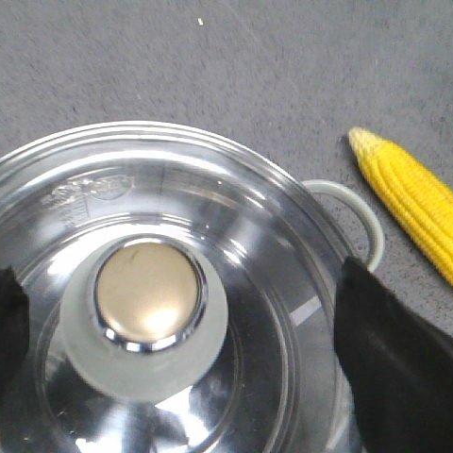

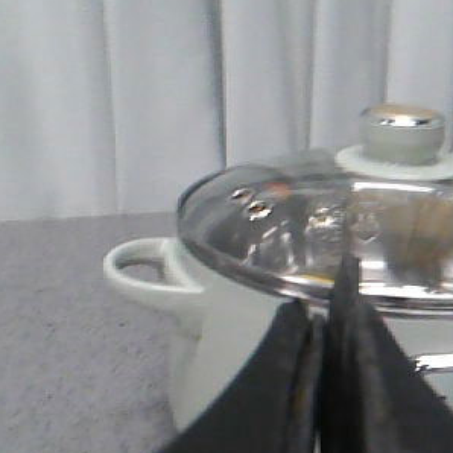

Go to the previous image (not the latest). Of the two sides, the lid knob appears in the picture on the left.
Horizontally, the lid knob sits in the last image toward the right.
